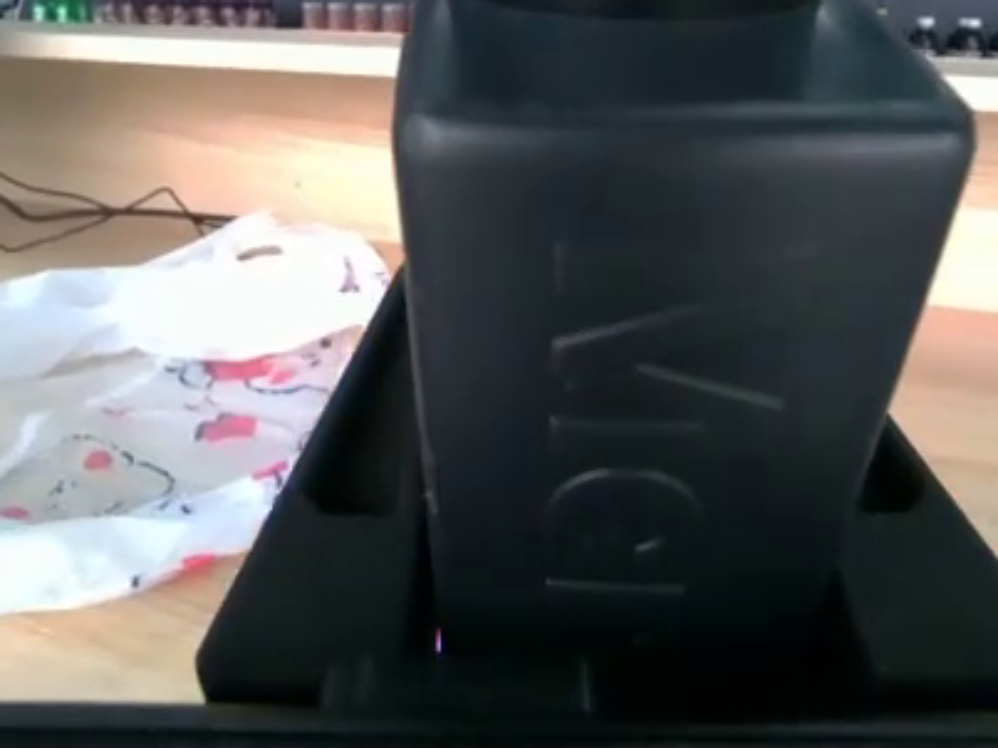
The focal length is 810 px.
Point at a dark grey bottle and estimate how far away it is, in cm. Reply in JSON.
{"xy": [687, 144], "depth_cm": 4.9}
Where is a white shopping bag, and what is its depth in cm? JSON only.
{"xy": [21, 447], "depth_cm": 34.6}
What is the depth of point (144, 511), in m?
0.304
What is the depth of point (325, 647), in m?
0.067
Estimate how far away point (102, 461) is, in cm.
34.0
